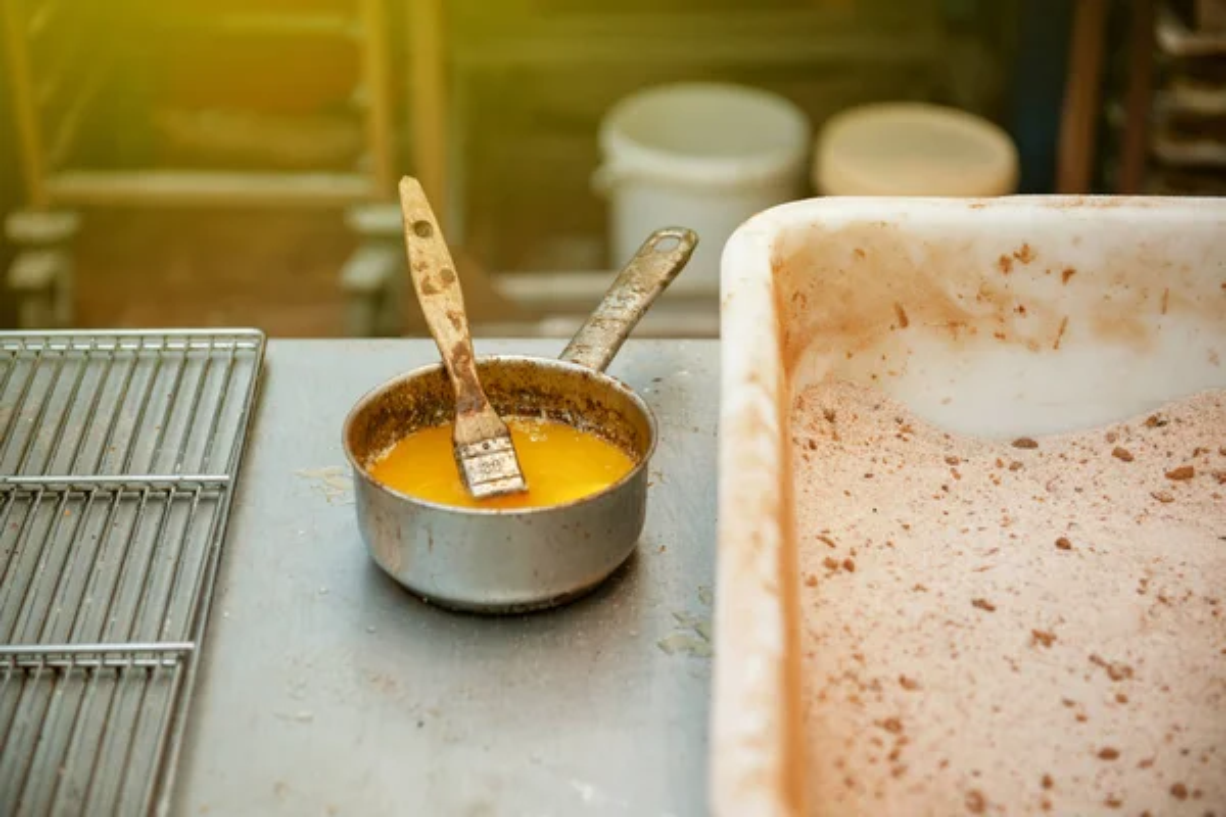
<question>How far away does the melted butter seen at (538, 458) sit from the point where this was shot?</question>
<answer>129.5 cm.</answer>
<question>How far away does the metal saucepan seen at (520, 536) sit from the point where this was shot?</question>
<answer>118.4 cm.</answer>
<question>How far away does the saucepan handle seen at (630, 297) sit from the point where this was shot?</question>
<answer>135.9 cm.</answer>
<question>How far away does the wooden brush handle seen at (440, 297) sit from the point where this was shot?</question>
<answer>129.2 cm.</answer>
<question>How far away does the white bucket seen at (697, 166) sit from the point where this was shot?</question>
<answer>261.4 cm.</answer>
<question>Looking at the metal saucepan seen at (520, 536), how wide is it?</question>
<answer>15.8 cm.</answer>
